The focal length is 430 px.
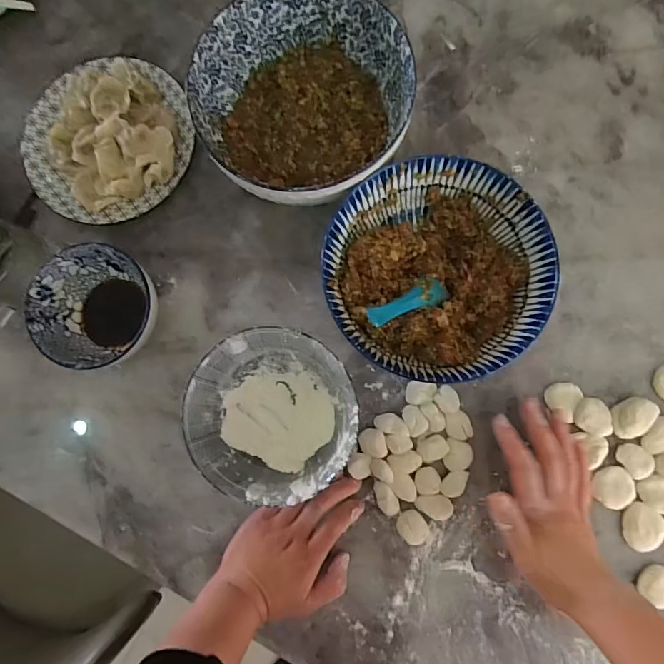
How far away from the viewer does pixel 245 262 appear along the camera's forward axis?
484 mm

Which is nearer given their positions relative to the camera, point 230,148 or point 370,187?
point 370,187

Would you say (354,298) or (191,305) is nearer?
(354,298)

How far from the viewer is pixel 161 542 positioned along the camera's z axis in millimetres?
461

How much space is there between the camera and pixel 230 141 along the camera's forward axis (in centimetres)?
46.2

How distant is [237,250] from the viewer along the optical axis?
49.7 cm

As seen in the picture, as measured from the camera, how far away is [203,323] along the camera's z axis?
0.493m

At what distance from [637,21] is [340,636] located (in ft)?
2.453

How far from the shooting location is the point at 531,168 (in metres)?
0.484

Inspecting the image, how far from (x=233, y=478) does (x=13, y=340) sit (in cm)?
30.9

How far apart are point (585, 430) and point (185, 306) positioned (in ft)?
1.460

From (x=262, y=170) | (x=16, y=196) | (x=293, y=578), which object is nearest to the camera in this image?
(x=293, y=578)

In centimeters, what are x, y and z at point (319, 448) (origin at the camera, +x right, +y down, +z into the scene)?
(-1.2, 11.6, 43.2)

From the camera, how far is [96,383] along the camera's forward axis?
0.482m

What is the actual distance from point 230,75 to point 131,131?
0.124 metres

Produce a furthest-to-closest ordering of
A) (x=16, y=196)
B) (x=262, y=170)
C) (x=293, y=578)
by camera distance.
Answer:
(x=16, y=196)
(x=262, y=170)
(x=293, y=578)

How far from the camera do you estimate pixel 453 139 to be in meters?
0.493

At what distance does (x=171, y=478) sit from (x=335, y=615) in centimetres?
22.2

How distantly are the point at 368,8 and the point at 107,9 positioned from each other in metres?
0.354

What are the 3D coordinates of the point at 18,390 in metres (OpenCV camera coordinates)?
(-0.353, 0.066, 0.489)

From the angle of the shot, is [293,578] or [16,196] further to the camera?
[16,196]

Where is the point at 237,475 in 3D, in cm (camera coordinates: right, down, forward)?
(-8.8, 13.4, 40.5)

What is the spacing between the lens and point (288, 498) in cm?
38.3
